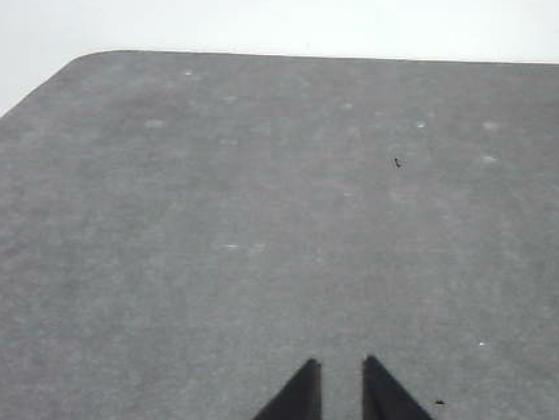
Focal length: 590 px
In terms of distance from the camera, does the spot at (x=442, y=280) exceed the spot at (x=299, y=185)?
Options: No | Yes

No

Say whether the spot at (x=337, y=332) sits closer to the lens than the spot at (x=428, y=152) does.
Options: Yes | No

Yes

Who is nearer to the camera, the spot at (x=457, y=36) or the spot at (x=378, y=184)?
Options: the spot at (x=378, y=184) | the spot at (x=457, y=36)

the spot at (x=378, y=184)

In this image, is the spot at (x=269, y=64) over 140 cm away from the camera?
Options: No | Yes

No

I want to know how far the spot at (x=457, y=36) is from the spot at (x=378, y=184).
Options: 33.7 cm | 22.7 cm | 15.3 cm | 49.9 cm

33.7 cm

